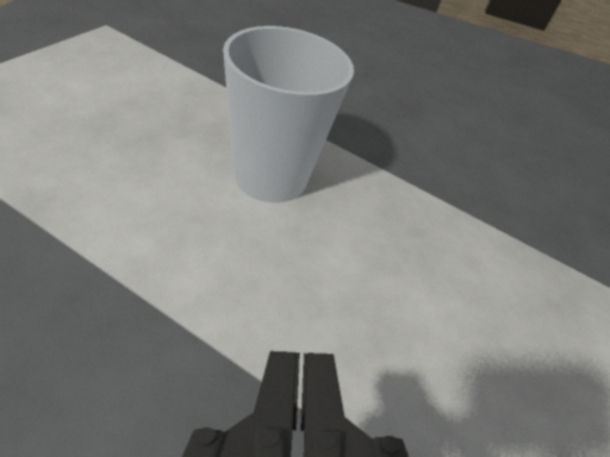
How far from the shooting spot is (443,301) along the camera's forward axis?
31.2cm

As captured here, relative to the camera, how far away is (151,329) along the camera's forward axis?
26.4 cm

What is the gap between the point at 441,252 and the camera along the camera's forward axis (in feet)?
1.124

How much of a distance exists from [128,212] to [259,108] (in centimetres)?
11.9

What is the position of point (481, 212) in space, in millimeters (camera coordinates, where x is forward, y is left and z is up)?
(385, -149, 14)

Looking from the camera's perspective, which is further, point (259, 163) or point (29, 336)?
point (259, 163)

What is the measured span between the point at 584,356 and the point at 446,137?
234 millimetres

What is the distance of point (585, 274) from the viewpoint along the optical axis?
35.8 cm

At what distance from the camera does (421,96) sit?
0.496 metres

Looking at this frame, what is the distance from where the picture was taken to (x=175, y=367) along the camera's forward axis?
0.252 metres

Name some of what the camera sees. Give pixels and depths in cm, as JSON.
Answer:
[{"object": "cup", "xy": [277, 117], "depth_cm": 27.8}]

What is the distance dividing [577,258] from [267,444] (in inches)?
13.71

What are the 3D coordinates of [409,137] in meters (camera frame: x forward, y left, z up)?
(0.440, -0.100, 0.088)

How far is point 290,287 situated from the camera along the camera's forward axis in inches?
11.72

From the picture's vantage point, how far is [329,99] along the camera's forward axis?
0.909 ft

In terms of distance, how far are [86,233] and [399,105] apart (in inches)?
12.89

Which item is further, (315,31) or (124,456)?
(315,31)
